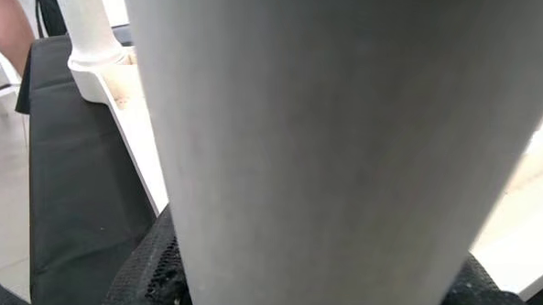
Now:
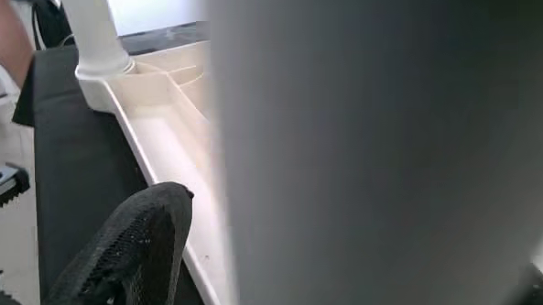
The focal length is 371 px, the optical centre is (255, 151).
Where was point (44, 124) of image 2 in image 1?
[39, 111]
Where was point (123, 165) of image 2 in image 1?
[113, 152]
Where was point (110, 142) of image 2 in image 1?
[102, 130]
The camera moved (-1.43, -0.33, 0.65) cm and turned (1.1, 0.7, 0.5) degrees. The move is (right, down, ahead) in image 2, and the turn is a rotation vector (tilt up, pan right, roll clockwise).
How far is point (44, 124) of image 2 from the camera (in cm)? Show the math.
Same point in image 1: (39, 111)
Lens distortion: small
Without the rotation = (39, 111) rotated by (-1.1, -0.7, -0.5) degrees = (33, 120)
Parallax in x = 33 − 44 = -11 px
Pixels from centre = 33 − 255 = -222 px
Depth = (focal length × move right − pixels from centre × move ahead) ÷ parallax = (371 × (-1.43) − (-222) × 0.65) ÷ (-11) = (-530.53 − (-144.3)) ÷ (-11) = -386.23 ÷ (-11) = 35.1 cm
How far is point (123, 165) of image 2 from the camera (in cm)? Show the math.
Same point in image 1: (113, 152)
Lens distortion: small
Without the rotation = (113, 152) rotated by (-1.1, -0.7, -0.5) degrees = (108, 160)
Parallax in x = 108 − 123 = -15 px
Pixels from centre = 108 − 255 = -147 px
Depth = (focal length × move right − pixels from centre × move ahead) ÷ parallax = (371 × (-1.43) − (-147) × 0.65) ÷ (-15) = (-530.53 − (-95.55)) ÷ (-15) = -434.98 ÷ (-15) = 29.0 cm
